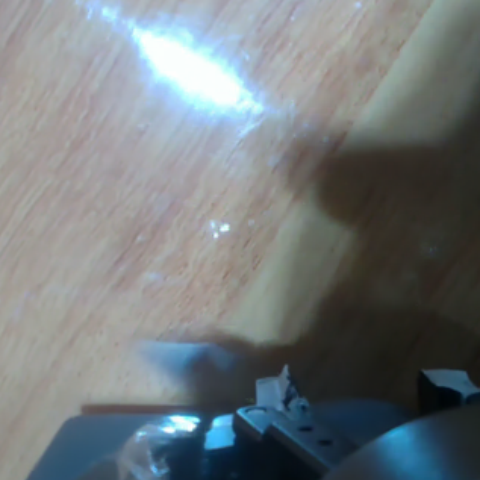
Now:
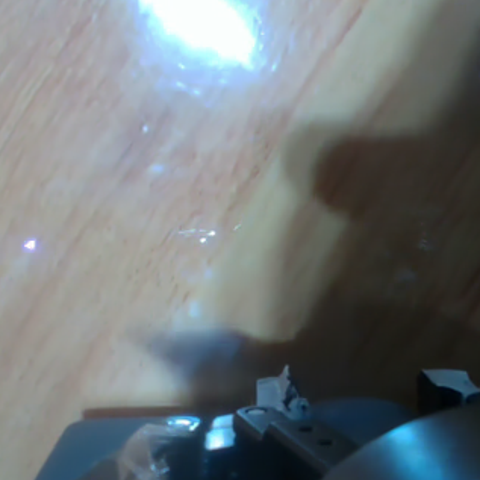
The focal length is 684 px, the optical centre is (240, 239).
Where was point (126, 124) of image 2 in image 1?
[120, 235]
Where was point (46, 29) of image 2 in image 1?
[45, 145]
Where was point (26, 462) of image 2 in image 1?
out of view
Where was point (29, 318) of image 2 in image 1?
[21, 417]
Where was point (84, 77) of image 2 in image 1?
[80, 190]
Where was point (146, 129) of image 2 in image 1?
[139, 240]
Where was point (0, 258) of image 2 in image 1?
out of view
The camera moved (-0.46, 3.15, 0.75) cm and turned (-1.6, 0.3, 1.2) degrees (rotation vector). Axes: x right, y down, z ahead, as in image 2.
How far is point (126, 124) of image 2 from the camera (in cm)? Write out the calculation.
Match in image 1: (120, 235)
Lens distortion: small
Without the rotation = (120, 235) rotated by (1.6, -0.3, -1.2) degrees = (116, 218)
Disparity in y = 218 - 124 = 94 px
Pixels from centre = 218 - 239 = -21 px
Depth = (focal length * move down - pixels from centre * move ahead) / disparity = (684 * 3.15 - (-21) * 0.75) / 94 = (2154.6 - (-15.75)) / 94 = 2170.35 / 94 = 23.1 cm
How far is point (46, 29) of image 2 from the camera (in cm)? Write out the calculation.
Match in image 1: (45, 145)
Lens distortion: small
Without the rotation = (45, 145) rotated by (1.6, -0.3, -1.2) degrees = (38, 129)
Disparity in y = 129 - 29 = 100 px
Pixels from centre = 129 - 239 = -110 px
Depth = (focal length * move down - pixels from centre * move ahead) / disparity = (684 * 3.15 - (-110) * 0.75) / 100 = (2154.6 - (-82.5)) / 100 = 2237.1 / 100 = 22.4 cm
